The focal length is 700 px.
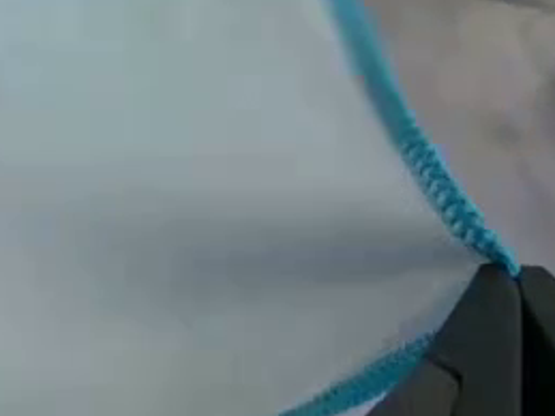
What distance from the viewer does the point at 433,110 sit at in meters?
2.257

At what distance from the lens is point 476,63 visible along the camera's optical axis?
2523 millimetres

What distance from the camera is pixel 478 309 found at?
8.2 centimetres

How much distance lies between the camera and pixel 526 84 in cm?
262.8

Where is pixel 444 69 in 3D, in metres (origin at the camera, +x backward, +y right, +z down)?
(-2.403, 0.591, -0.492)

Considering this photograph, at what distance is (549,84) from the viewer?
107.40 inches

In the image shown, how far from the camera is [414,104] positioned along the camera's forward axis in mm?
2215

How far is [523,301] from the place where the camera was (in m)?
0.086

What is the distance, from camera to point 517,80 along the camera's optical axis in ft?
8.592

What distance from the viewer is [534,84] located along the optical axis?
2668mm
